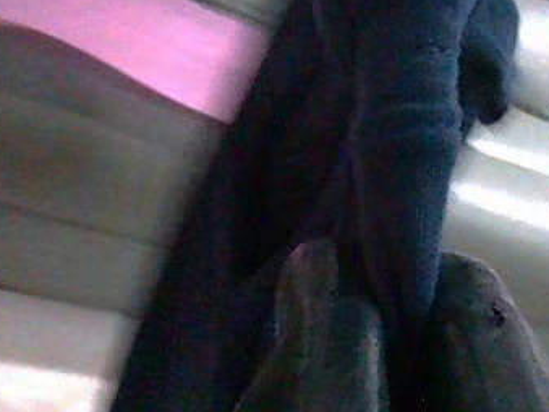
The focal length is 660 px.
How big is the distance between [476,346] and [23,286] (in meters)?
0.956

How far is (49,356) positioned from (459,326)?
0.938 m

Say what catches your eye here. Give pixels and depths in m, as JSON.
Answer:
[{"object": "navy cloth", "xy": [397, 98], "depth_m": 0.079}]

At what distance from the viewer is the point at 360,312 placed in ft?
0.225

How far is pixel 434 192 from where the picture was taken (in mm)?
76

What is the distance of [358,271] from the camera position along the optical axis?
0.252 ft

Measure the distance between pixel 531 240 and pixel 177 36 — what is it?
57.0 centimetres

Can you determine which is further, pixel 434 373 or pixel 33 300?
pixel 33 300

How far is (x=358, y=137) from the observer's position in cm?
8.1

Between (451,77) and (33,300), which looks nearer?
(451,77)

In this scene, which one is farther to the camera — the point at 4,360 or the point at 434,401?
the point at 4,360

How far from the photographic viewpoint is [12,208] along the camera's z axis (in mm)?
848

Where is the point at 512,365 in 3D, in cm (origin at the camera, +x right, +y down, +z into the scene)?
(2.4, 1.6, 6.2)

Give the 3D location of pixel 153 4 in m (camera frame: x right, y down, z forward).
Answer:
(-0.170, -0.285, 0.963)

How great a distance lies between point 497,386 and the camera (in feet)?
0.198

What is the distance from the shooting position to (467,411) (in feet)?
0.196

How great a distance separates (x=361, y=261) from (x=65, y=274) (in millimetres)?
899

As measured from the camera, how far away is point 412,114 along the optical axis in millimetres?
77
